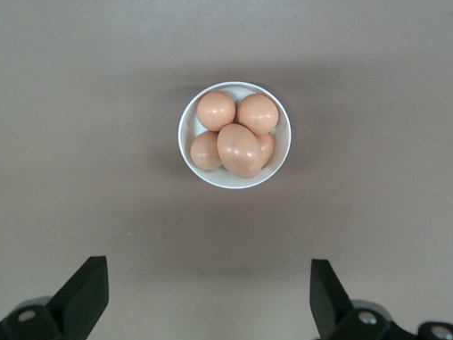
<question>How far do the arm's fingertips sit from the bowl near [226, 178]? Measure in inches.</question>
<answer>8.9 inches</answer>
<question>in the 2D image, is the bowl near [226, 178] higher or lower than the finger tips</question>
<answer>higher</answer>
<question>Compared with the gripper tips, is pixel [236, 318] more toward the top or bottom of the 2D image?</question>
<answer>bottom</answer>
